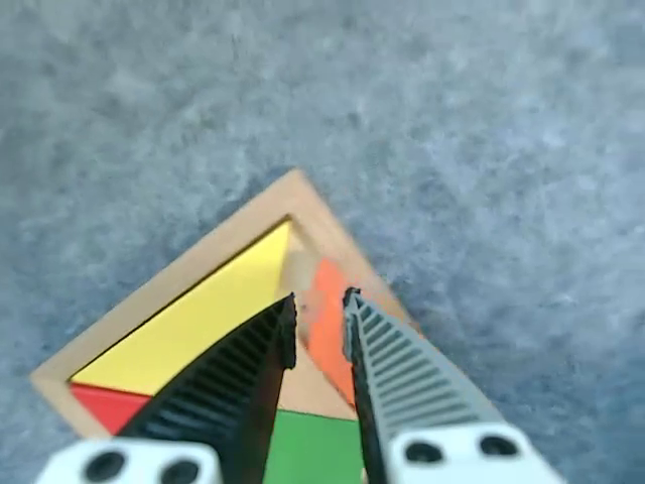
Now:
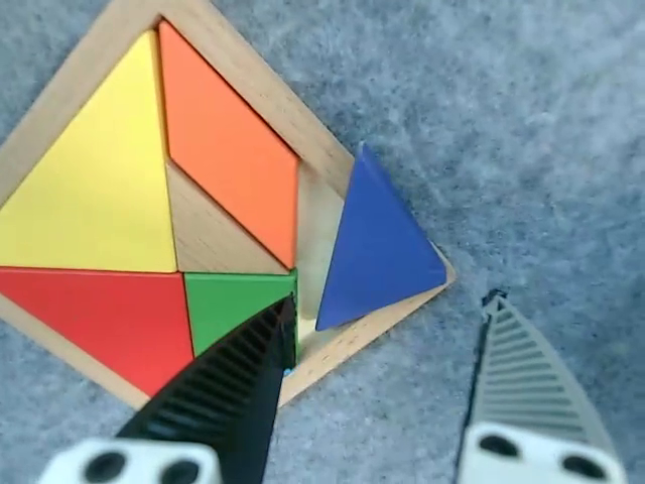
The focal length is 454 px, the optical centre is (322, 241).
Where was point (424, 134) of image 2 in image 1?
[463, 302]
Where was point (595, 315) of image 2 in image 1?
[617, 465]
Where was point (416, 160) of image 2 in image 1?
[456, 322]
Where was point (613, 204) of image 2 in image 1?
[628, 367]
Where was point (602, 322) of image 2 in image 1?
[624, 471]
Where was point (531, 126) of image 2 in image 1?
[554, 300]
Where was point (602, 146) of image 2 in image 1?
[615, 319]
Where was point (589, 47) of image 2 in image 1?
[600, 242]
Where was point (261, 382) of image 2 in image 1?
on the gripper
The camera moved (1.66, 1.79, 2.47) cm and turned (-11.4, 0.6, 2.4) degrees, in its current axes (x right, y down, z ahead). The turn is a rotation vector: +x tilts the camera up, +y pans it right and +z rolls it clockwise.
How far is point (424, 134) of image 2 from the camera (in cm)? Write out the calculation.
Same point in image 1: (463, 302)
Lens distortion: small
Corrected for the turn = (463, 302) rotated by (11.4, -0.6, -2.4) degrees = (458, 205)
Disparity in y = 205 - 134 = 71 px
Pixels from centre = 205 - 241 = -36 px
Depth = (focal length × move down - pixels from centre × move ahead) / disparity = (454 × 1.79 - (-36) × 2.47) / 71 = (812.66 - (-88.92)) / 71 = 901.58 / 71 = 12.7 cm
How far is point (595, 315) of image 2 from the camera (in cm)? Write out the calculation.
Same point in image 1: (617, 465)
Lens distortion: small
Corrected for the turn = (617, 465) rotated by (11.4, -0.6, -2.4) degrees = (597, 349)
Disparity in y = 349 - 315 = 34 px
Pixels from centre = 349 - 241 = 108 px
Depth = (focal length × move down - pixels from centre × move ahead) / disparity = (454 × 1.79 - 108 × 2.47) / 34 = (812.66 - 266.76) / 34 = 545.9 / 34 = 16.1 cm
